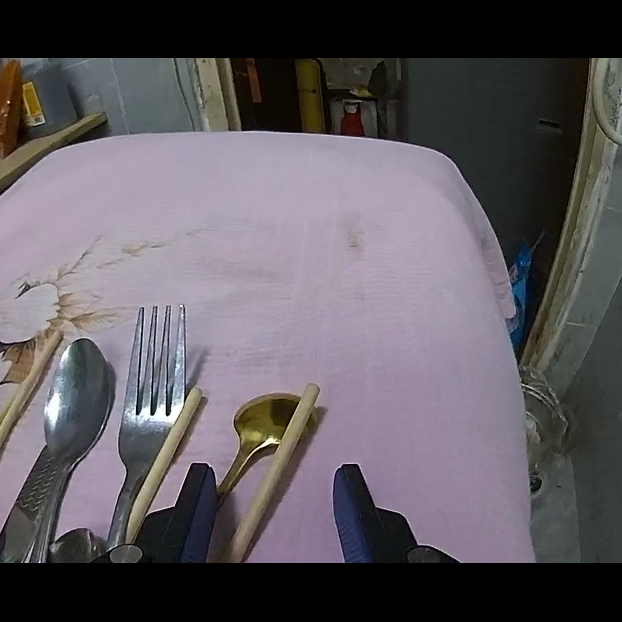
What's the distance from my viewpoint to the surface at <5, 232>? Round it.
Approx. 31 centimeters
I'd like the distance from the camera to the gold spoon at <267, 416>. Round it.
Approx. 14 centimeters
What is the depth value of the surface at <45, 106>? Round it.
Approx. 63 centimeters
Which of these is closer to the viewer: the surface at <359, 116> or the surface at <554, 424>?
The surface at <554, 424>
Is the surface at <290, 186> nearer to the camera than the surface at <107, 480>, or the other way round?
The surface at <107, 480>
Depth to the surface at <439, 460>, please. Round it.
Approx. 13 centimeters
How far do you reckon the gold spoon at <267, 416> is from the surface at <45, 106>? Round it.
Approx. 80 centimeters
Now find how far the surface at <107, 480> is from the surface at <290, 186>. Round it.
Approx. 24 centimeters
